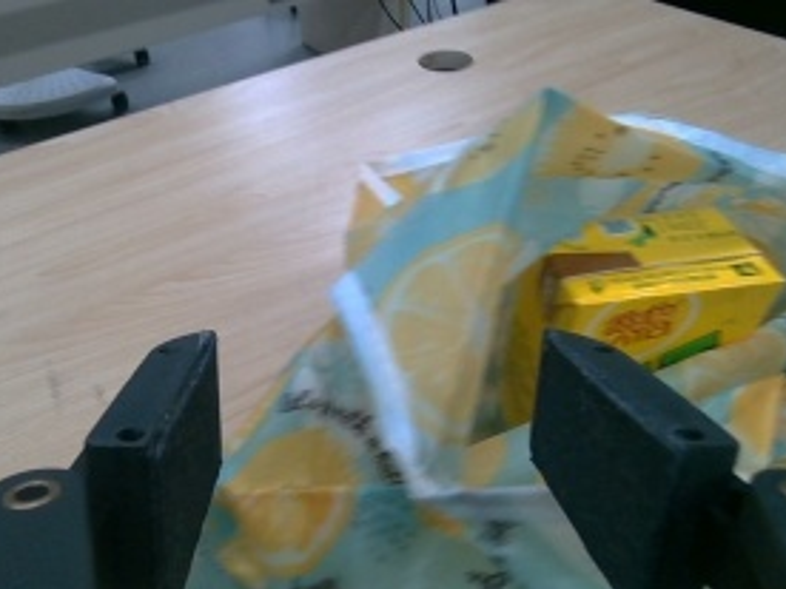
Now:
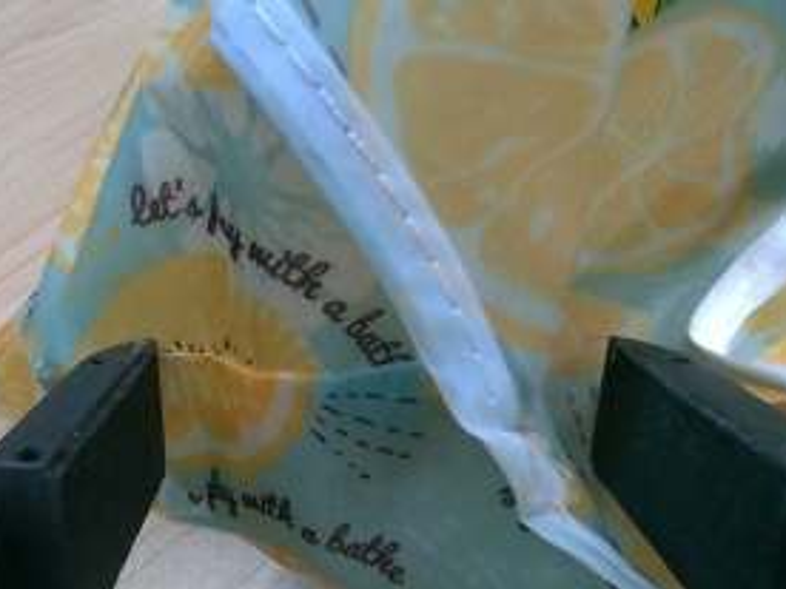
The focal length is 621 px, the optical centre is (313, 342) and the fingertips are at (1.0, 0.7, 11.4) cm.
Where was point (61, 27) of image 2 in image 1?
[197, 275]
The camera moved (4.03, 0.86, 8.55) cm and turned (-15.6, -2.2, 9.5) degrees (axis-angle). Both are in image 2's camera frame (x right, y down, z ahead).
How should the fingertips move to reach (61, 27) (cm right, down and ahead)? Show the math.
Same point in image 1: (197, 275)
Lens distortion: small
Corrected for the turn = (197, 275) rotated by (15.6, 2.2, -9.5) degrees = (190, 116)
Disparity in x = 190 - 61 = 129 px
Pixels from centre = 190 - 313 = -123 px
Depth = (focal length * move right - pixels from centre * move ahead) / disparity = (621 * 4.03 - (-123) * 8.55) / 129 = (2502.63 - (-1051.65)) / 129 = 3554.28 / 129 = 27.6 cm
Right of the camera: about -11.3 cm
Down from the camera: about -14.2 cm
Offset = (right, down, depth) - fingertips = (-11.3, -14.2, 27.6) - (1.0, 0.7, 11.4) = (-12.3, -14.9, 16.2) cm
Would the fingertips close on that exact spot? no
